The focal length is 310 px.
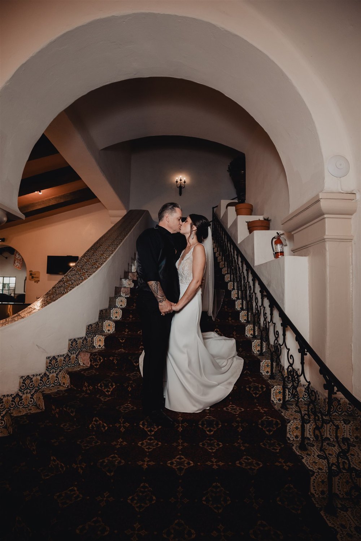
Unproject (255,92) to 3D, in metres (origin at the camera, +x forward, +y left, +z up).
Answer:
(3.14, -0.77, 1.83)

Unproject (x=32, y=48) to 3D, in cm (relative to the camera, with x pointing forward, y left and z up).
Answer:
(262, 127, 191)

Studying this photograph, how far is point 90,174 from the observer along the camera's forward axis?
5938 mm

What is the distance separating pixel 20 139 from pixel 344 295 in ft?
10.9

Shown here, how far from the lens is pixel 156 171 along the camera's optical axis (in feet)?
29.9

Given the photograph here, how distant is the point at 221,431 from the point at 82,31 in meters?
3.59

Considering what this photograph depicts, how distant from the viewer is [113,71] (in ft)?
10.9

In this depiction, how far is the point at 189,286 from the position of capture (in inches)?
103

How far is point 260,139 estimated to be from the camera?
16.5ft

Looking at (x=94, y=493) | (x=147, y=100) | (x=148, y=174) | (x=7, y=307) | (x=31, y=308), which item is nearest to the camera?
(x=94, y=493)

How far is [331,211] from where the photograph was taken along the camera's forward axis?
8.43ft

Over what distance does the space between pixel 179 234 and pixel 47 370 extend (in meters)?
2.02

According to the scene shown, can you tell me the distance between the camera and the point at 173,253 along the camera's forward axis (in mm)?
2664

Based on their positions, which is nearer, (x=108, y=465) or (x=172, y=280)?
(x=108, y=465)

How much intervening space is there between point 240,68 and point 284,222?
158cm

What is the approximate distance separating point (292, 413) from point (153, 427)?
1142 millimetres

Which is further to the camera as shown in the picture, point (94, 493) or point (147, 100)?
point (147, 100)

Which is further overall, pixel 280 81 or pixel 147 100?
pixel 147 100

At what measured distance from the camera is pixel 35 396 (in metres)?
2.99

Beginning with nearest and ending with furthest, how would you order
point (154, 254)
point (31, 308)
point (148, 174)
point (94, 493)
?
point (94, 493) → point (154, 254) → point (31, 308) → point (148, 174)

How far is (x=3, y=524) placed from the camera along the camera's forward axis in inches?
68.1

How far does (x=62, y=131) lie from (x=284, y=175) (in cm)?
324

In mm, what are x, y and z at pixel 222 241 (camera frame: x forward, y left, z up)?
(6258, -870, 588)
